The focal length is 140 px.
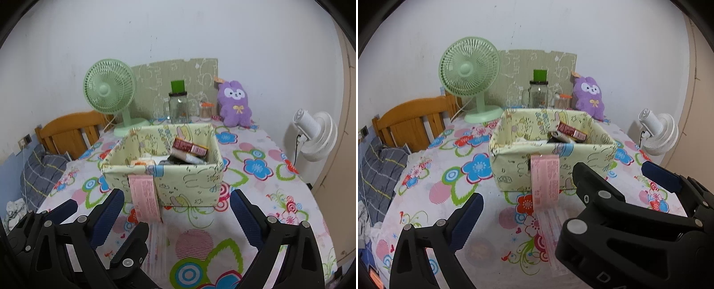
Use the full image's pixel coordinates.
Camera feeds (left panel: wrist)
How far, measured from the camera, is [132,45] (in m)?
0.48

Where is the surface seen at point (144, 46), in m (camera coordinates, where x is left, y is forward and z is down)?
(0.151, 0.486, -0.495)

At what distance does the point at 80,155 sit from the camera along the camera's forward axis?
83.8 centimetres

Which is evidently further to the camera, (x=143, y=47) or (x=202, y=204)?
(x=143, y=47)

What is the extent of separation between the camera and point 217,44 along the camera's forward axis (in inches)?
17.98

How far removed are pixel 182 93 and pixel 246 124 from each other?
278 mm

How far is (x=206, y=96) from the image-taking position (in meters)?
0.60

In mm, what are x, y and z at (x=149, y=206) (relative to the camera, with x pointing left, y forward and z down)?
(43, 200, 85)

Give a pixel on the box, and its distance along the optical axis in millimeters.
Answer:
[191,182], 193 millimeters

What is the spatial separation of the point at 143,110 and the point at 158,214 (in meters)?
0.58

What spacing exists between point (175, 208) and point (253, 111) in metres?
0.63

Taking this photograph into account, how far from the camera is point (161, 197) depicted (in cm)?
22.2

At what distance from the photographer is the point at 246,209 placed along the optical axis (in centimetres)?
8.1

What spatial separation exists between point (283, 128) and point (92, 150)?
0.99 meters

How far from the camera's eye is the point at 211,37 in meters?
0.44

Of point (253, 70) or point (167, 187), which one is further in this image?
point (253, 70)

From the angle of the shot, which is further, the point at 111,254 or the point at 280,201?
the point at 280,201

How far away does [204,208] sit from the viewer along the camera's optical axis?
229 mm
